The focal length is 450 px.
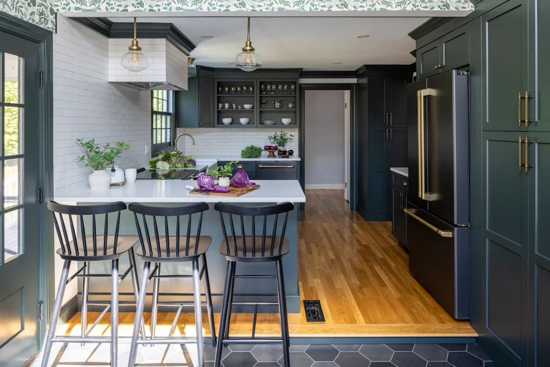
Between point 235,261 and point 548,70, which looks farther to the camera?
point 235,261

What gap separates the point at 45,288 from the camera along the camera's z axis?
290 cm

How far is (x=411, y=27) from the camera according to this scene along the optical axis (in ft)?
13.9

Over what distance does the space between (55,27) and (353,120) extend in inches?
207

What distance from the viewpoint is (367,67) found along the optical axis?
6.61 meters

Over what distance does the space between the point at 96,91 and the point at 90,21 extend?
1.76 ft

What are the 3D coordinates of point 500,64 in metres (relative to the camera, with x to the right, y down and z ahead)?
(1.27, -0.67, 2.53)

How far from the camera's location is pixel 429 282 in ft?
11.7

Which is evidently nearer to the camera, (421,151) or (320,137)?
(421,151)

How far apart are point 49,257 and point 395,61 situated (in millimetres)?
5092

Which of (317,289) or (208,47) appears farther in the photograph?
(208,47)

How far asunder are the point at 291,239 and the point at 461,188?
120cm

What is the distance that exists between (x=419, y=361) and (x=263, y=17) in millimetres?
2899

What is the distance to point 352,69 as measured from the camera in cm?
710

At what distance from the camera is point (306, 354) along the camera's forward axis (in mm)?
2791

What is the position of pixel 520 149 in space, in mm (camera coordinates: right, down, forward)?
(1261, -175, 2324)

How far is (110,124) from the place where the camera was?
4031 millimetres

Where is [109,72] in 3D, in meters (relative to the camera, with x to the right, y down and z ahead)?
(-1.46, -0.98, 3.97)

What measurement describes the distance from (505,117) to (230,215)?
1609mm

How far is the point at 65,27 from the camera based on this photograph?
3.10 metres

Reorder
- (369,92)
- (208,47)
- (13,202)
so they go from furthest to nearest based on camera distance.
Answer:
(369,92)
(208,47)
(13,202)

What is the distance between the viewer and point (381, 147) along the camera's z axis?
6840 millimetres

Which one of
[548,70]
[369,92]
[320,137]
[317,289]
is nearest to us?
[548,70]
